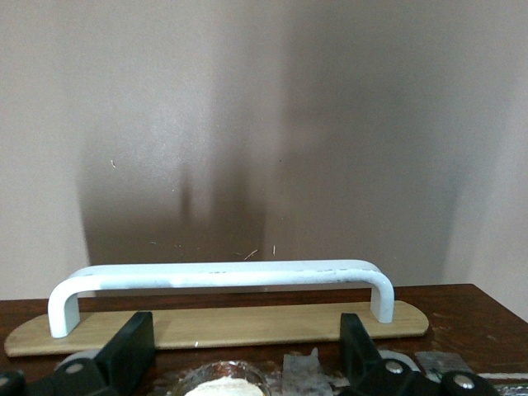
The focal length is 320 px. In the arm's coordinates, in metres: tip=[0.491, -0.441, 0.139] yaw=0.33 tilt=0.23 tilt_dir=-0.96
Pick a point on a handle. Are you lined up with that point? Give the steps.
Handle: at (223, 276)
Going straight down, the gripper lands at: (245, 280)
Error right in the image: about -0.011 m
Error up in the image: about 0.026 m
Image right, in the arm's axes = (cos(yaw), sin(yaw)) = (cos(0.33), sin(0.33)) = (0.946, 0.324)
Image up, in the arm's axes = (-sin(yaw), cos(yaw)) = (-0.324, 0.946)
Move = error right * image right + error up * image up = -0.011 * (0.946, 0.324) + 0.026 * (-0.324, 0.946) = (-0.019, 0.021) m
Goal = tip + move = (0.491, -0.441) + (-0.019, 0.021) = (0.472, -0.420) m
Distance to move = sqrt((-0.019)^2 + 0.021^2) = 0.028 m
Lined up (within 0.02 m)? 0.028 >= 0.02, so no
